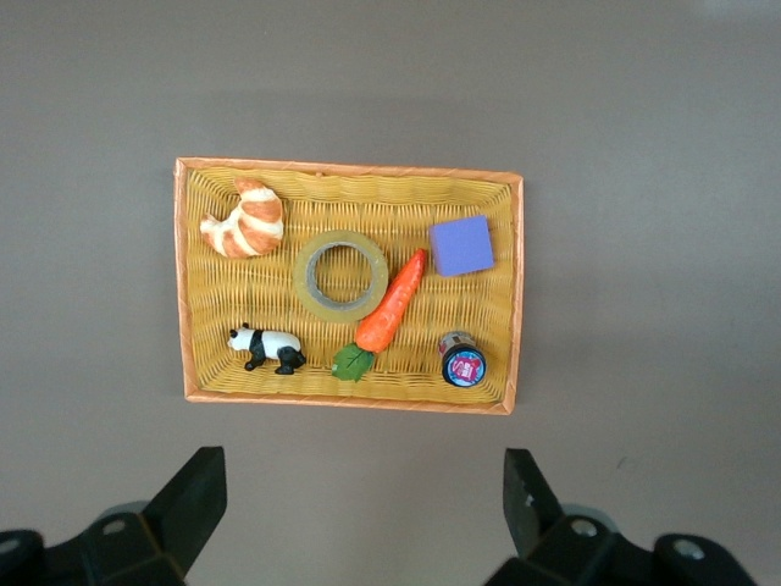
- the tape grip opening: 11 cm
